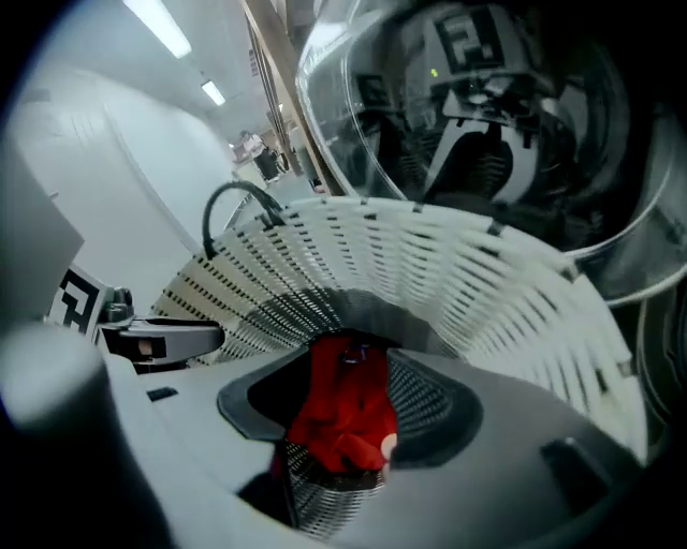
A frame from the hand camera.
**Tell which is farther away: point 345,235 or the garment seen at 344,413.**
The garment seen at 344,413.

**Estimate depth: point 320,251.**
About 180 millimeters.

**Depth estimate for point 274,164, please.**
About 3228 millimeters.

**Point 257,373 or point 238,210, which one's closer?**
Point 257,373.

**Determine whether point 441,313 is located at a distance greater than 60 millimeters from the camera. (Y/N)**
Y.

